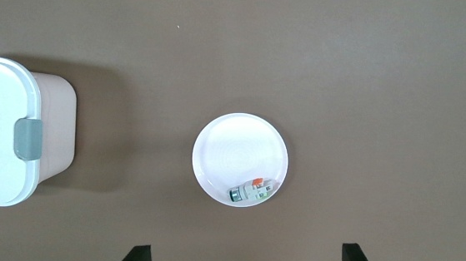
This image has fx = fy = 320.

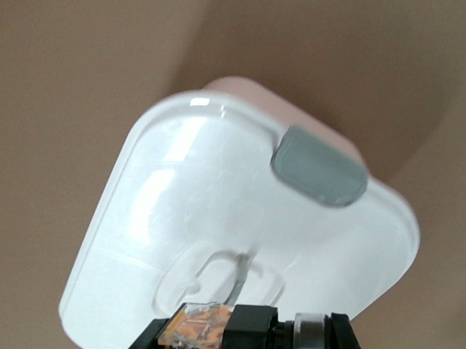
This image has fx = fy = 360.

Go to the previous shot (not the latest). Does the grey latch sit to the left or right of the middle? Left
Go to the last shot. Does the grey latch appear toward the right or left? Right
